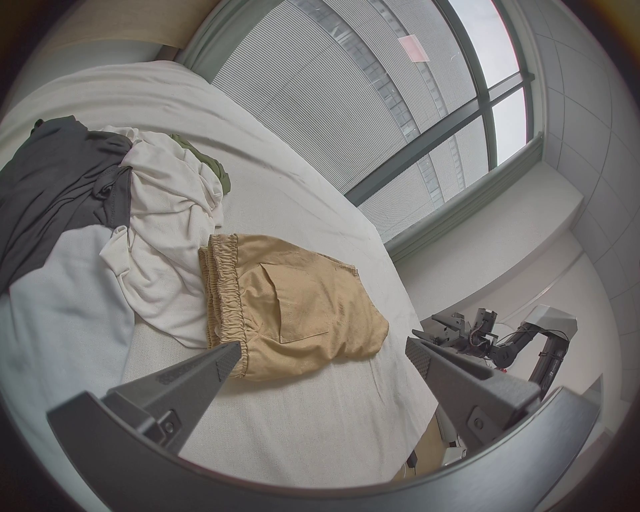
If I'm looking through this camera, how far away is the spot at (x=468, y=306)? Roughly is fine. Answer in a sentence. From where the picture was taken, the spot at (x=468, y=306) is about 65 inches away.
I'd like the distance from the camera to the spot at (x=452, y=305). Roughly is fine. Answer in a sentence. Looking through the camera, the spot at (x=452, y=305) is about 59 inches away.
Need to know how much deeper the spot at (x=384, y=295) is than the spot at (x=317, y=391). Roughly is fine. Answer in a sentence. Along the depth axis, the spot at (x=384, y=295) lies beyond the spot at (x=317, y=391) by 18 inches.
